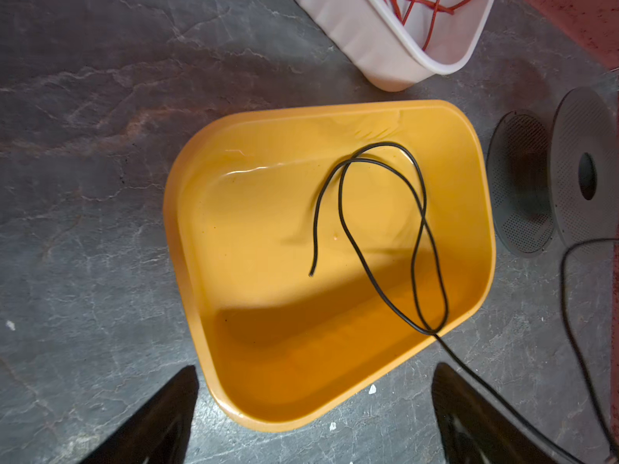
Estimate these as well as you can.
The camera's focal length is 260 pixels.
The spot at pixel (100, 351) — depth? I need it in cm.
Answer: approx. 16.3 centimeters
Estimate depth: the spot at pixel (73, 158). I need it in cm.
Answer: approx. 15.7 centimeters
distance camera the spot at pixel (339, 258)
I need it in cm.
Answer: approx. 23.1 centimeters
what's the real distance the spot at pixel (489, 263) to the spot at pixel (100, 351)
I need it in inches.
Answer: approx. 11.8 inches
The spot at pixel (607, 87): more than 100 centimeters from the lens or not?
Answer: nope
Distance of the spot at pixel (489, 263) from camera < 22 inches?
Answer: yep
